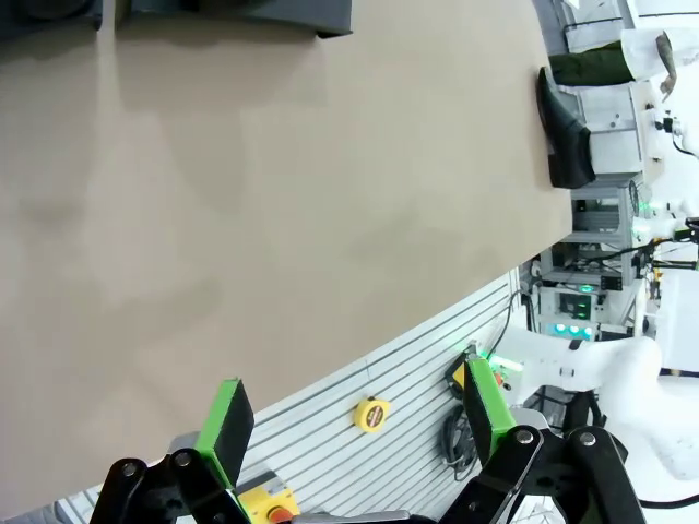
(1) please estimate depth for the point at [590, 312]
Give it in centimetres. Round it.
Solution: 248 centimetres
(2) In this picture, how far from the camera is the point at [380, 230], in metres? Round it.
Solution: 0.47 metres
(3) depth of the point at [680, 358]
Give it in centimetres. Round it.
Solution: 204 centimetres
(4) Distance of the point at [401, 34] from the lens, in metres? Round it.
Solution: 0.47 metres
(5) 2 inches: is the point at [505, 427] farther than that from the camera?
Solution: yep
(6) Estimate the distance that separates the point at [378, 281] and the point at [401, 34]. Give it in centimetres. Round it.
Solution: 34 centimetres
